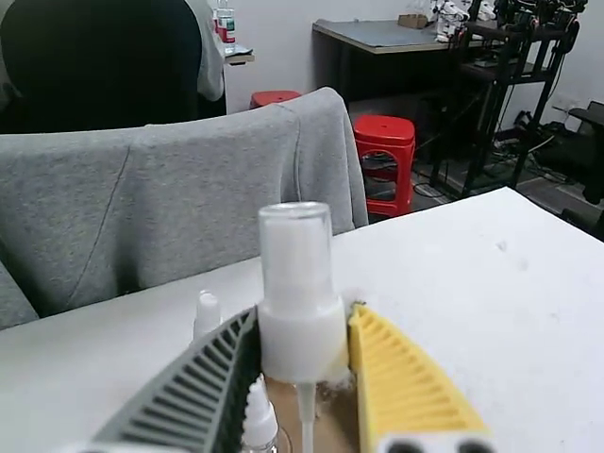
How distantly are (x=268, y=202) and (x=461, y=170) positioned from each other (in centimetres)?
182.8

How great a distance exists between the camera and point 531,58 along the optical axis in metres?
1.691

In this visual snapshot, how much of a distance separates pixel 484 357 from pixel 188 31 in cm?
64.4

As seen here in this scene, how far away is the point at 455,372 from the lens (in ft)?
1.422

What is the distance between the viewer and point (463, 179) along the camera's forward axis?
2.036 m

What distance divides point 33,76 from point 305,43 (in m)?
1.558

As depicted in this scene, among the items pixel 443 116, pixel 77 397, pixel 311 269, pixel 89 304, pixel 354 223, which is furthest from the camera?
pixel 443 116

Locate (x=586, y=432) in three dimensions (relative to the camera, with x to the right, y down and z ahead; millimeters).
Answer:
(255, 186, 381)

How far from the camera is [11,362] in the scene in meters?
0.437

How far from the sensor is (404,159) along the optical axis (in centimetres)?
159.6

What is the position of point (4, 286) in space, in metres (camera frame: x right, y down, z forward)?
(-0.320, 0.064, 0.457)

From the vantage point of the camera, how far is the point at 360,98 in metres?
2.053

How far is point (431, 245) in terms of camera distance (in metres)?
0.606

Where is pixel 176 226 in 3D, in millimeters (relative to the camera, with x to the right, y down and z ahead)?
(-146, 1, 492)

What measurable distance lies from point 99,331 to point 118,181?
0.554ft

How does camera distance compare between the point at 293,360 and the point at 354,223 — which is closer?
the point at 293,360

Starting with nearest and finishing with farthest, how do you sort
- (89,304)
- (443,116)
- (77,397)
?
(77,397) < (89,304) < (443,116)

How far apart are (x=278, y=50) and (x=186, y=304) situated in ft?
5.672

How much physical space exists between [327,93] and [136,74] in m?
0.329

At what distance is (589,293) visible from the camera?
21.06 inches

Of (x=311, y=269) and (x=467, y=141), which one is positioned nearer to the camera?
(x=311, y=269)

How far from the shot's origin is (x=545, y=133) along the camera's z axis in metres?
2.170

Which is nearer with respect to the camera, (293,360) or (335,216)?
(293,360)
